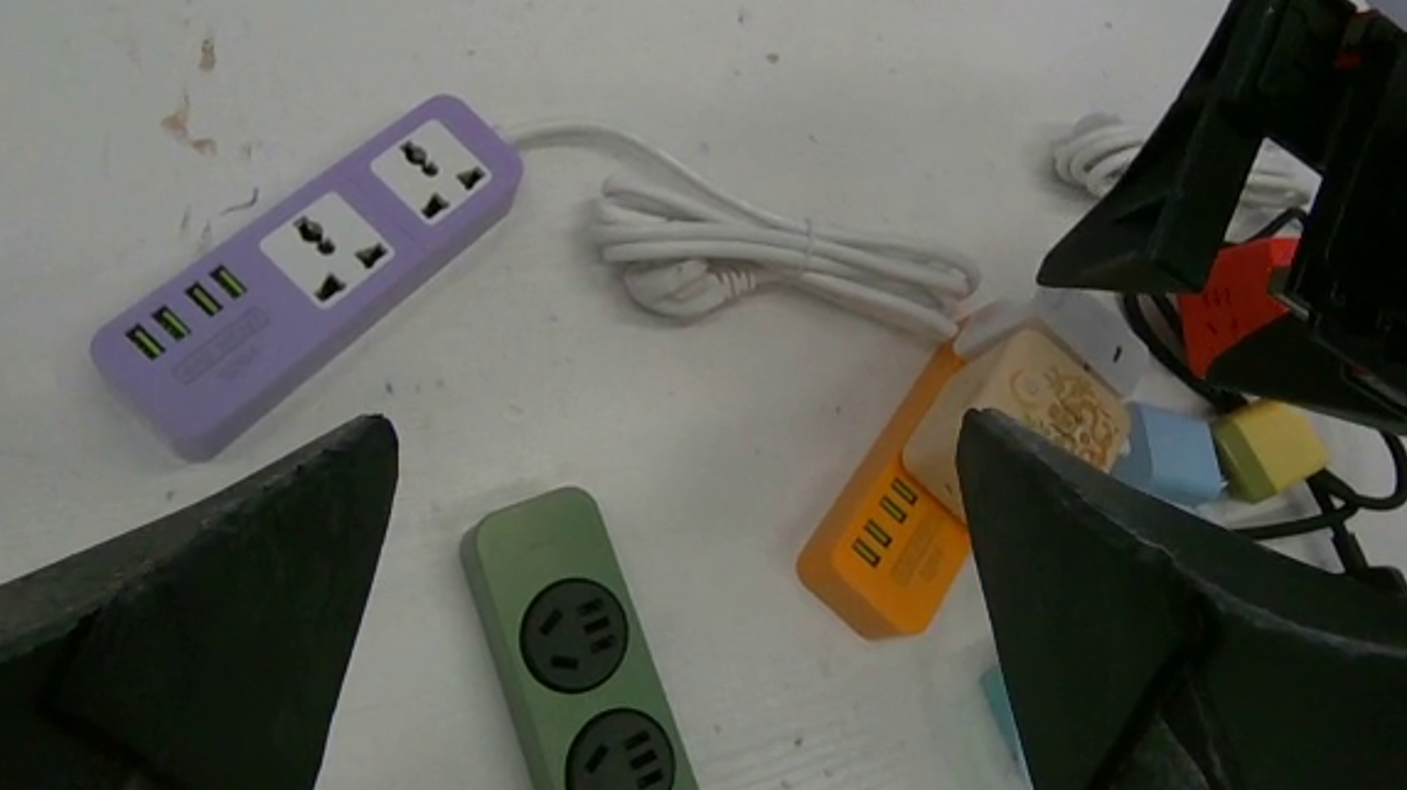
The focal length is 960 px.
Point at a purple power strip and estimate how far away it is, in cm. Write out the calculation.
Location: (205, 355)
Endpoints: (138, 407), (485, 124)
Size in the image = √((485 - 138)² + (407 - 124)²) = 448 px
Real size ≈ 15.5 cm
Depth = focal length × real size / size in the image = 960 × 15.5 / 448 = 33.2 cm
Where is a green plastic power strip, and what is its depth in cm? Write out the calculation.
Location: (581, 687)
Endpoints: (512, 711), (651, 663)
Size in the image = √((651 - 512)² + (711 - 663)²) = 147 px
Real size ≈ 4.8 cm
Depth = focal length × real size / size in the image = 960 × 4.8 / 147 = 31.3 cm
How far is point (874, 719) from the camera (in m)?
0.38
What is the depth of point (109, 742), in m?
0.08
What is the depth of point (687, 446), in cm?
39.1
